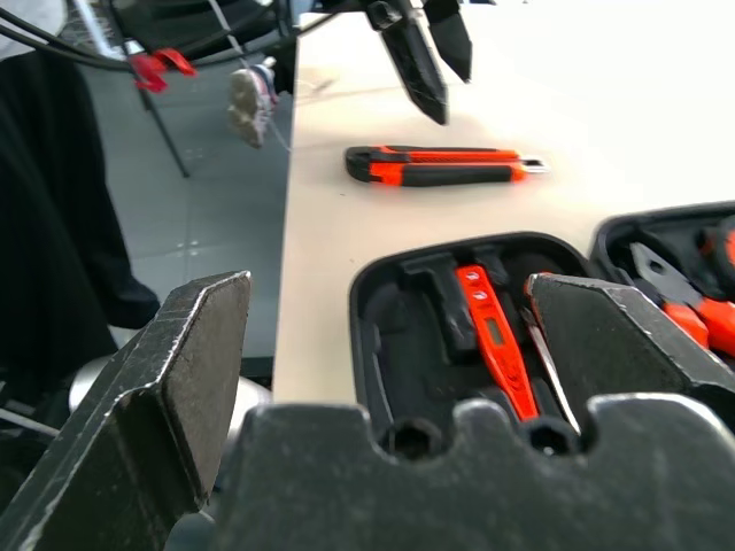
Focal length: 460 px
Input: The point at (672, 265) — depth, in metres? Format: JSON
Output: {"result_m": 0.263}
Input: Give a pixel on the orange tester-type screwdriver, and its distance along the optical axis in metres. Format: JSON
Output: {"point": [492, 344], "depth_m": 0.235}
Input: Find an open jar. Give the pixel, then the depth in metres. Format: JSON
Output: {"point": null, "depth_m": null}
